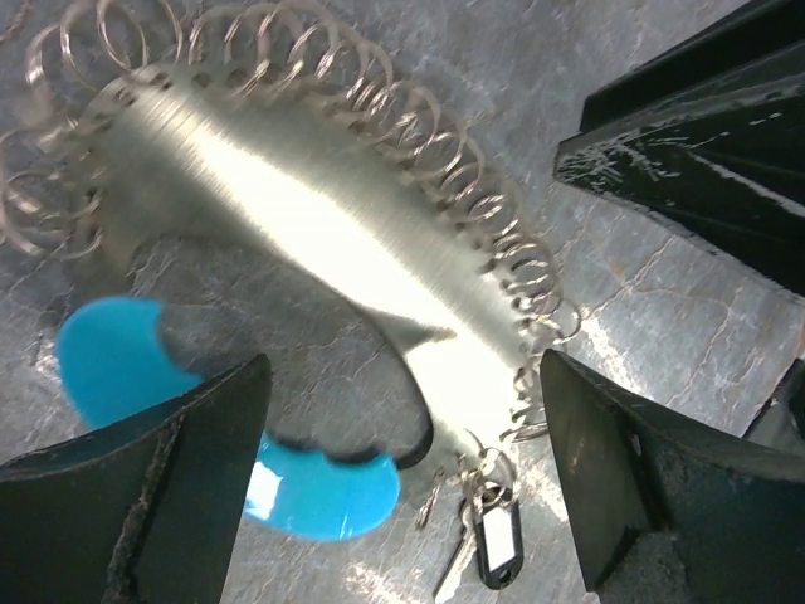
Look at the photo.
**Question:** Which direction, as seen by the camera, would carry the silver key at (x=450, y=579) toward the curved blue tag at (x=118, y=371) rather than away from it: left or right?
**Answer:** left

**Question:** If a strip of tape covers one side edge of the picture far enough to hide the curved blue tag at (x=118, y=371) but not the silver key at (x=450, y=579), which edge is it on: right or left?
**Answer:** left

